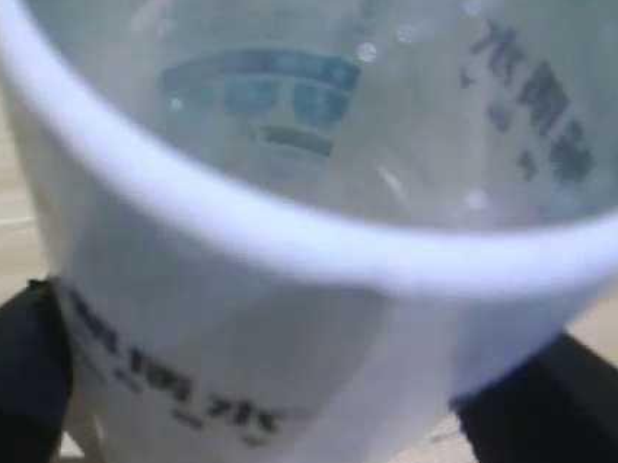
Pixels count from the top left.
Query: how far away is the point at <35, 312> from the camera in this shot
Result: 10.4 cm
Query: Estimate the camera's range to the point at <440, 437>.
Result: 19.1 cm
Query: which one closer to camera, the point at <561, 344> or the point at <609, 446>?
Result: The point at <609, 446>
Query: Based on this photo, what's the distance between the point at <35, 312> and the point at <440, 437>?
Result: 12.1 cm
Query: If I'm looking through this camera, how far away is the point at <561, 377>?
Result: 9.3 cm
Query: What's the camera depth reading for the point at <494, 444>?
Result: 11.3 cm
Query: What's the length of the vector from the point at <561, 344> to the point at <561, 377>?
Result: 1.0 cm
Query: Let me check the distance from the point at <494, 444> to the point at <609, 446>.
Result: 3.4 cm
